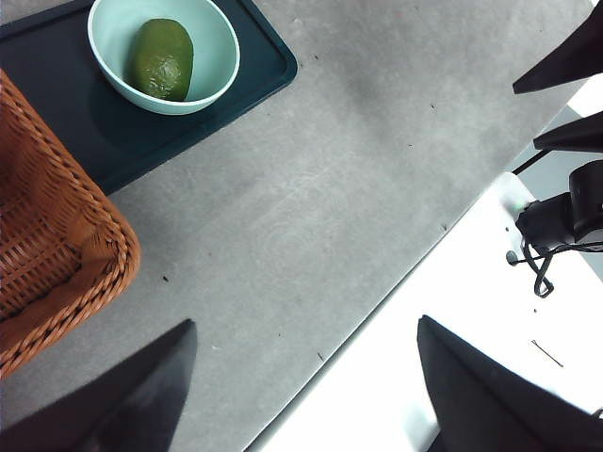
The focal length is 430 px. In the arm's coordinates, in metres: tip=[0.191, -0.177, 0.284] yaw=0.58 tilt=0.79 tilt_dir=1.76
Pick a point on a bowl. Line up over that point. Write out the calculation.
Bowl: at (116, 21)
Going straight down, the gripper lands at: (194, 367)
Gap right in the picture: about -0.098 m
Gap up in the picture: about 0.283 m
Picture right, in the arm's axes = (cos(yaw), sin(yaw)) = (cos(0.58), sin(0.58)) = (0.836, 0.548)
Picture up, in the arm's axes = (-sin(yaw), cos(yaw)) = (-0.548, 0.836)
Move = gap right * picture right + gap up * picture up = -0.098 * (0.836, 0.548) + 0.283 * (-0.548, 0.836) = (-0.237, 0.183) m
Goal = tip + move = (0.191, -0.177) + (-0.237, 0.183) = (-0.046, 0.006) m
Distance to move = sqrt((-0.237)^2 + 0.183^2) = 0.299 m
Lined up before moving (within 0.02 m)? 0.299 >= 0.02, so no
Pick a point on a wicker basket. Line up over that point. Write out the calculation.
Wicker basket: at (70, 250)
Going straight down, the gripper lands at: (194, 367)
Gap right in the picture: about -0.104 m
Gap up in the picture: about 0.085 m
Picture right, in the arm's axes = (cos(yaw), sin(yaw)) = (cos(0.58), sin(0.58)) = (0.836, 0.548)
Picture up, in the arm's axes = (-sin(yaw), cos(yaw)) = (-0.548, 0.836)
Move = gap right * picture right + gap up * picture up = -0.104 * (0.836, 0.548) + 0.085 * (-0.548, 0.836) = (-0.134, 0.014) m
Goal = tip + move = (0.191, -0.177) + (-0.134, 0.014) = (0.057, -0.163) m
Distance to move = sqrt((-0.134)^2 + 0.014^2) = 0.135 m
Lined up before moving (within 0.02 m)? 0.135 >= 0.02, so no
